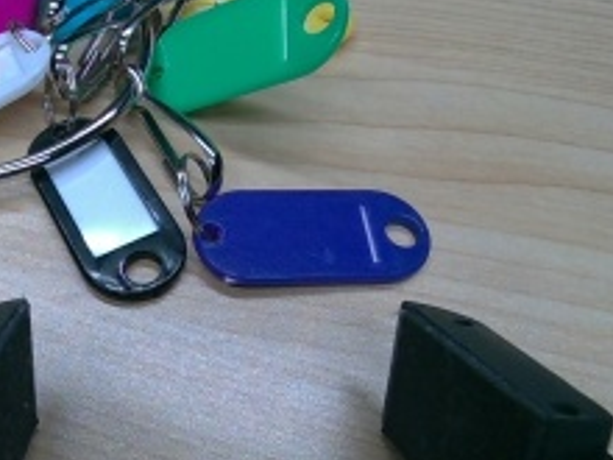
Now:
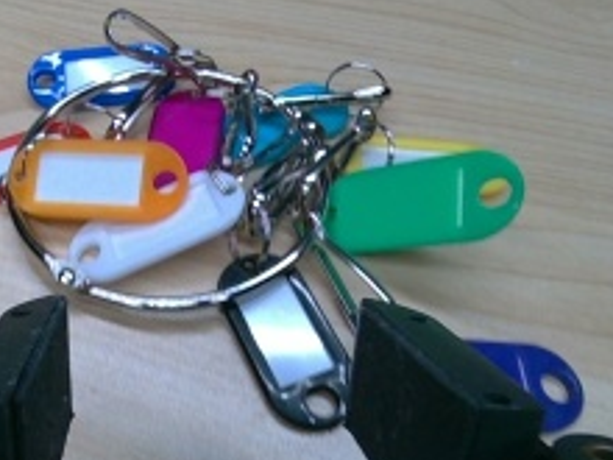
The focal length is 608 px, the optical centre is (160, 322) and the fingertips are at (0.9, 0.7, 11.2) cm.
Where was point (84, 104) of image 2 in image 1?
out of view
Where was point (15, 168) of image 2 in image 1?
out of view
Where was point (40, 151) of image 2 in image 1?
out of view
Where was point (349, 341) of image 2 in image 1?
[176, 205]
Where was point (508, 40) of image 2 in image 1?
out of view
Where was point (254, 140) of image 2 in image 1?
out of view
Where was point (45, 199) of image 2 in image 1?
out of view
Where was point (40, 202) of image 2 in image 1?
out of view
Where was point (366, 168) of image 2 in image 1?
[189, 17]
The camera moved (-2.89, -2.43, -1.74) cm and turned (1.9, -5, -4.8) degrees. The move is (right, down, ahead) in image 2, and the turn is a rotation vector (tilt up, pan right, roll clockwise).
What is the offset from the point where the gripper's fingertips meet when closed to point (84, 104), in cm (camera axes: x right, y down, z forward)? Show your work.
Match in image 1: out of view, so can't triangulate
Depth ≈ 18.9 cm
Right of the camera = (x − centre x) × depth / focal length = (84 − 160) × 18.9 / 608 = -2.4 cm
Down from the camera = (y − centre y) × depth / focal length = (104 − 322) × 18.9 / 608 = -6.8 cm
Offset = (right, down, depth) − fingertips = (-2.4, -6.8, 18.9) − (0.9, 0.7, 11.2) = (-3.3, -7.5, 7.7) cm
If I closed now, would that point be between the fingertips? no
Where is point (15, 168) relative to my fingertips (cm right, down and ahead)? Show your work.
Match in image 1: out of view, so can't triangulate
Depth ≈ 16.3 cm
Right of the camera = (x − centre x) × depth / focal length = (15 − 160) × 16.3 / 608 = -3.9 cm
Down from the camera = (y − centre y) × depth / focal length = (168 − 322) × 16.3 / 608 = -4.1 cm
Offset = (right, down, depth) − fingertips = (-3.9, -4.1, 16.3) − (0.9, 0.7, 11.2) = (-4.8, -4.8, 5.1) cm
If I closed now, would that point be between the fingertips? no
